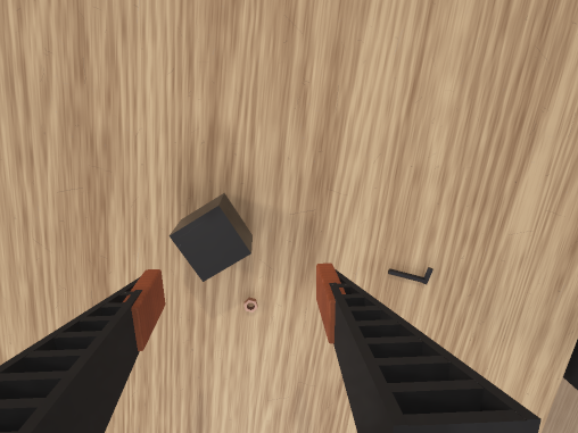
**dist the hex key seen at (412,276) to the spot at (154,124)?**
Looks like 21.9 cm.

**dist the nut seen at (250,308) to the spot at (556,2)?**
Looks like 29.2 cm.

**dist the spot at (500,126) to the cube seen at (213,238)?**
Looks like 21.2 cm.

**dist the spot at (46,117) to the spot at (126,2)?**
Looks like 9.2 cm.

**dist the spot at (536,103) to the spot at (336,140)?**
Looks like 13.9 cm.

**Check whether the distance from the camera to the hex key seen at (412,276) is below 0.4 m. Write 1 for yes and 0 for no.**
1

